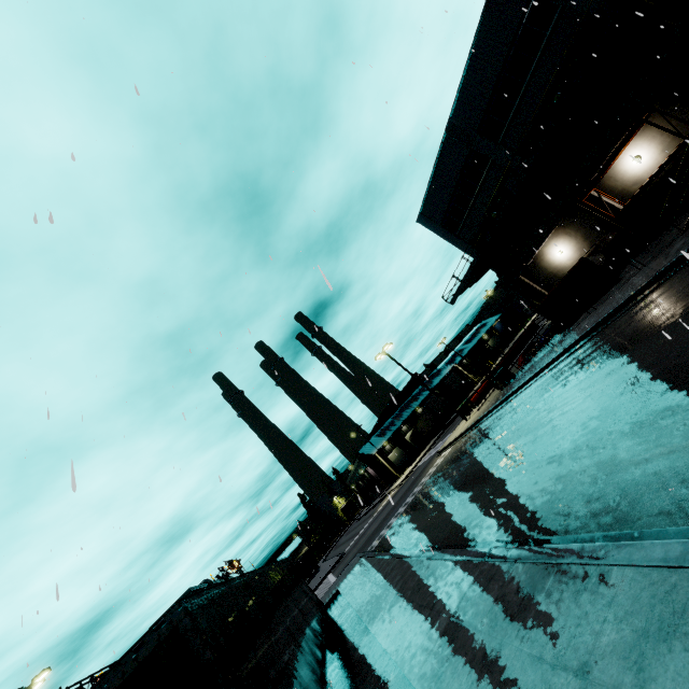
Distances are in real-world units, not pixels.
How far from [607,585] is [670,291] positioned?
1052cm

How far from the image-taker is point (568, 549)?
498 centimetres

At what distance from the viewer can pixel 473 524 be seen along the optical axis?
10289 millimetres

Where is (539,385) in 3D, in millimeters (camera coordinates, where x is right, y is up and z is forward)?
(9474, -2010, 16703)

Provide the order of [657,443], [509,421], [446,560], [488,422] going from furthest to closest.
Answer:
[488,422], [509,421], [446,560], [657,443]

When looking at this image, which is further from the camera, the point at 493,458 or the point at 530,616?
the point at 493,458

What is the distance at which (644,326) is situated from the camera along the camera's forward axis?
10.2 meters

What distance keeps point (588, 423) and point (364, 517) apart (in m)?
66.8

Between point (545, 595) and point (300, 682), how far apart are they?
15.2 feet

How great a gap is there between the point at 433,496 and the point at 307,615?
33.4ft

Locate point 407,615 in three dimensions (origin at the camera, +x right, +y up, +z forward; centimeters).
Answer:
(157, -677, 861)

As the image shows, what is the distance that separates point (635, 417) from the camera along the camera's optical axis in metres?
6.79

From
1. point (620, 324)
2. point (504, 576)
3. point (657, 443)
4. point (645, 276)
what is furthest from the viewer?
point (645, 276)

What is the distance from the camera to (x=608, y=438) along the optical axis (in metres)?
7.07

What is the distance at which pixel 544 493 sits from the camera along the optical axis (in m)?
7.76

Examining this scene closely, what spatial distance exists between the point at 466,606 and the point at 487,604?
0.72m

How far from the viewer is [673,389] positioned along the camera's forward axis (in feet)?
20.9

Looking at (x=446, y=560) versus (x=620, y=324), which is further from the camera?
(x=620, y=324)

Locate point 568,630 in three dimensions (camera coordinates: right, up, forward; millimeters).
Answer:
(2574, -3278, 3951)

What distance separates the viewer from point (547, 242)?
2536 cm

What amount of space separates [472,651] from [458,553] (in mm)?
3596

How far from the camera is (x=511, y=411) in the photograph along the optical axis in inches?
707

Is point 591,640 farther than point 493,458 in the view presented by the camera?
No
